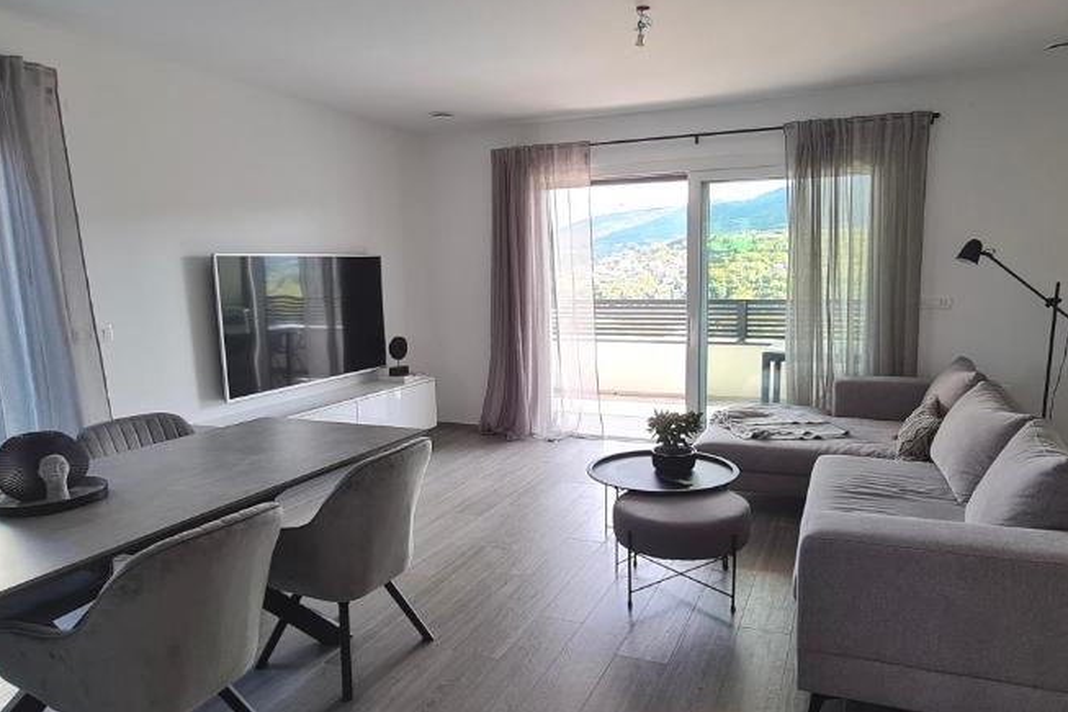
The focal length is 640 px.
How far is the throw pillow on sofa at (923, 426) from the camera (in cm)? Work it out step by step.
Opposite edges: (933, 398), (910, 460)
Physical size ≈ 34.6 cm
Size in pixels = √((933 - 910)² + (460 - 398)²) = 66 px
Depth = focal length × physical size / size in pixels = 640 × 34.6 / 66 = 335.5 cm
